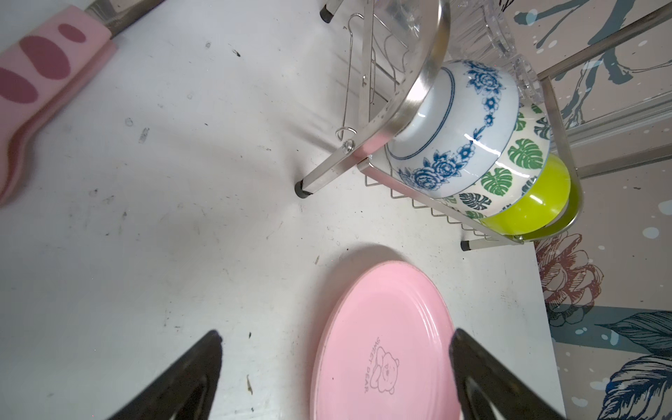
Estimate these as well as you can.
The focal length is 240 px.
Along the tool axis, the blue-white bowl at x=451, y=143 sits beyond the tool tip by 111 mm.
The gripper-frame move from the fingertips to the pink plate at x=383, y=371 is 51 mm to the right, 161 mm down and 81 mm forward.
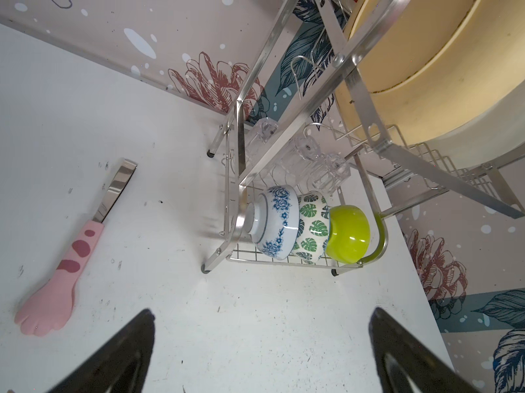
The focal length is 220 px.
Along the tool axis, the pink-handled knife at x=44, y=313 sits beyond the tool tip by 101 mm.
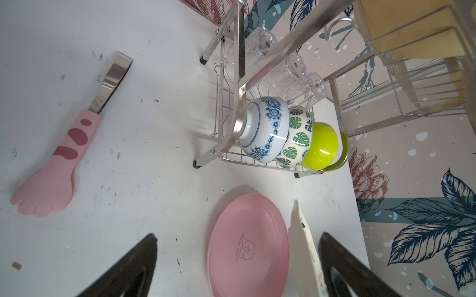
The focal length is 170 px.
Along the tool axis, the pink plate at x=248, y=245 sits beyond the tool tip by 157 mm.
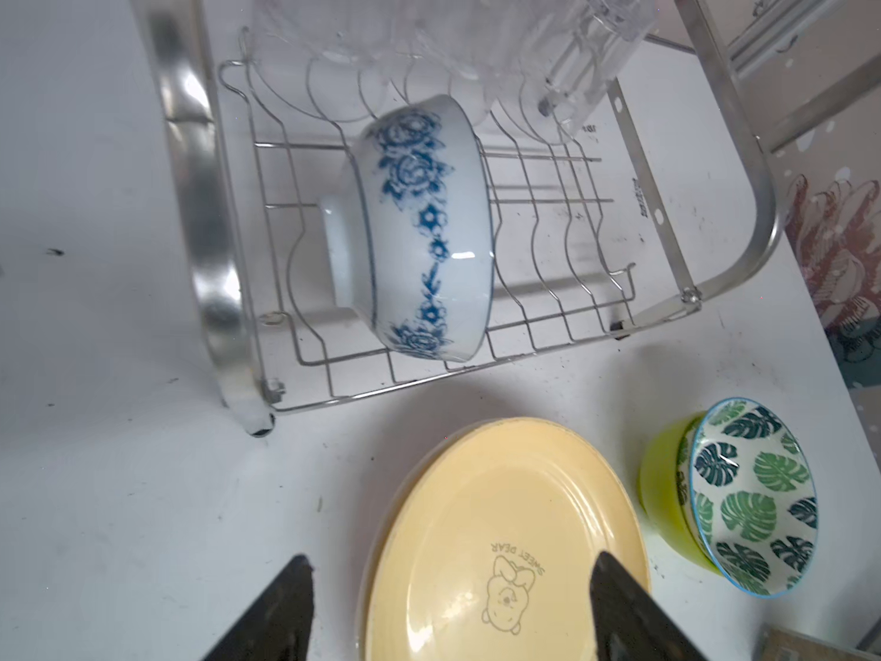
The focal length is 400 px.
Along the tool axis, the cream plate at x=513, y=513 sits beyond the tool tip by 127 mm.
